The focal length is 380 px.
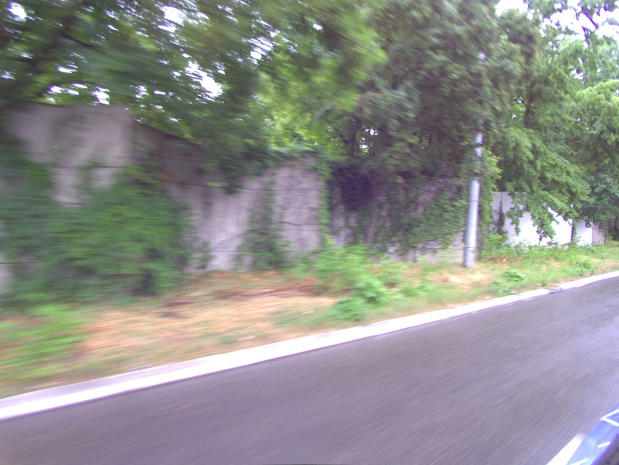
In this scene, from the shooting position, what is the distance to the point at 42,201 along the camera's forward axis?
235 inches

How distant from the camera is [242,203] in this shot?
9591mm

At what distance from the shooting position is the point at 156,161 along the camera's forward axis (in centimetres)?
768

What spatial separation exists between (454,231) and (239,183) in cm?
799

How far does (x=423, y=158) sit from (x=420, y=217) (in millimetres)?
2148

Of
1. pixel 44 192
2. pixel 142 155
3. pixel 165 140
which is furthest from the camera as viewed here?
pixel 165 140

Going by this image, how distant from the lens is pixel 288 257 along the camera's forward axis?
978 cm

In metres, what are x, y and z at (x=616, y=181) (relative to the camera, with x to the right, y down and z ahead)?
(17.55, -2.83, 22.12)

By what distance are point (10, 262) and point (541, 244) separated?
1820 centimetres

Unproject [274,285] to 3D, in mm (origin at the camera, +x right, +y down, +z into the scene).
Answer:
(-725, 1036, 7811)

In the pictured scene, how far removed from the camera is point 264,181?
9714 mm

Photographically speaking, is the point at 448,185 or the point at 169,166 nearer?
the point at 169,166

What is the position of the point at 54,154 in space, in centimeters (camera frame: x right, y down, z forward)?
(-416, -123, 621)

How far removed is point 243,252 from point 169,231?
2655mm

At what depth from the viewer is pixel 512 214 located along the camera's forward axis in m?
16.3

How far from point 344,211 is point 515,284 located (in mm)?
5301

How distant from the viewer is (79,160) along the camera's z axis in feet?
20.5

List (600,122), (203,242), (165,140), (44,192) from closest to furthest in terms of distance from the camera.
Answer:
(44,192) → (165,140) → (203,242) → (600,122)

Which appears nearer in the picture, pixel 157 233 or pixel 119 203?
pixel 119 203

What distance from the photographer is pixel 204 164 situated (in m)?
7.27

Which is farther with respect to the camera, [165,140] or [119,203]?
[165,140]

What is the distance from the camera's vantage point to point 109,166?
6221 millimetres

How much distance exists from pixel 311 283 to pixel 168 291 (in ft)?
8.79
